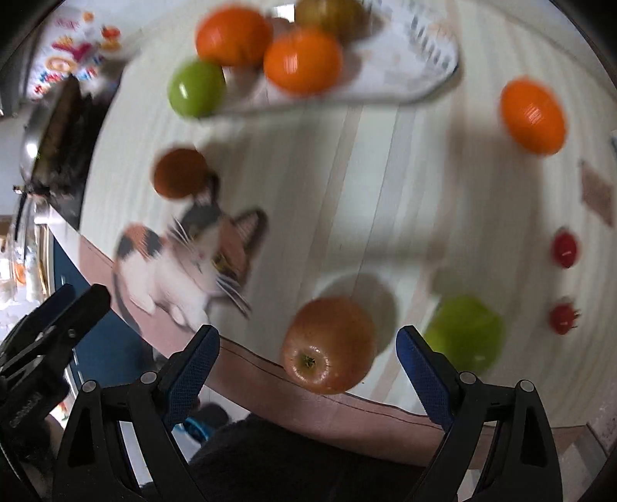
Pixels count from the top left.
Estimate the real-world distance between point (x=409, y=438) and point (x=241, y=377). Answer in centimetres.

roughly 18.3 cm

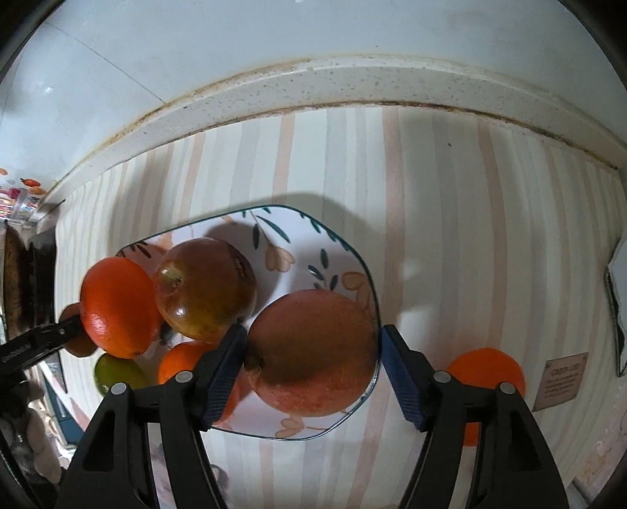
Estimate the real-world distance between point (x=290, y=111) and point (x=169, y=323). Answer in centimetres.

roughly 19.2 cm

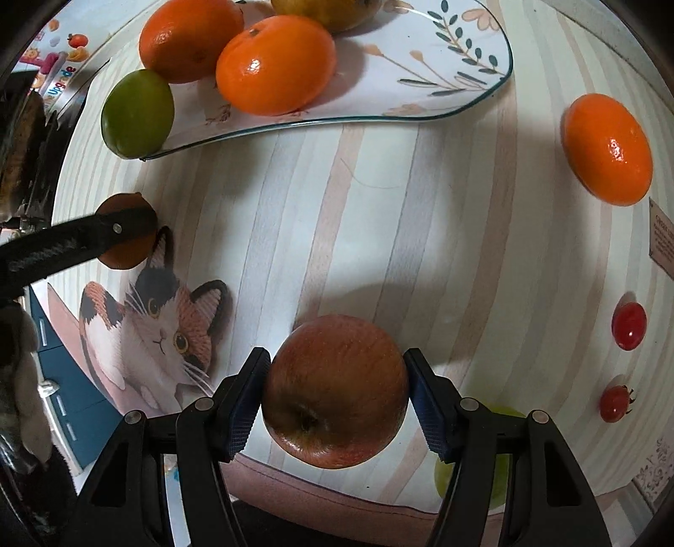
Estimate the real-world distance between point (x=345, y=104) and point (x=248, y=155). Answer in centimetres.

roughly 6.7 cm

